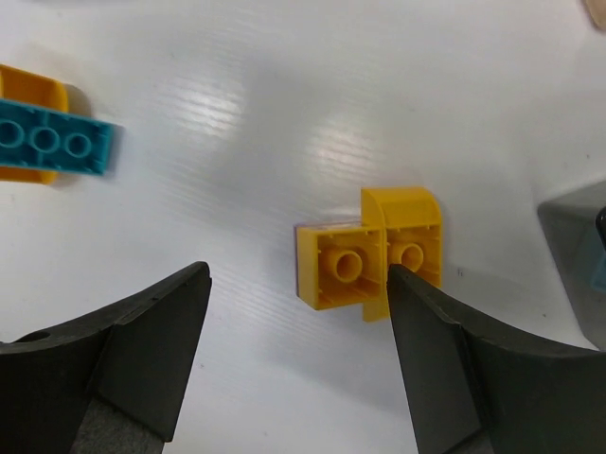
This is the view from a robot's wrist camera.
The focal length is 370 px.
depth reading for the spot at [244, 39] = 19.9 centimetres.
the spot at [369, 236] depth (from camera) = 15.7 centimetres.
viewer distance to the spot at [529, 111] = 17.5 centimetres.
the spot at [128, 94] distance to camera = 21.6 centimetres.
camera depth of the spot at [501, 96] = 17.7 centimetres.
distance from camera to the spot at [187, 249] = 22.0 centimetres.
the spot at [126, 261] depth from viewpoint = 23.0 centimetres.
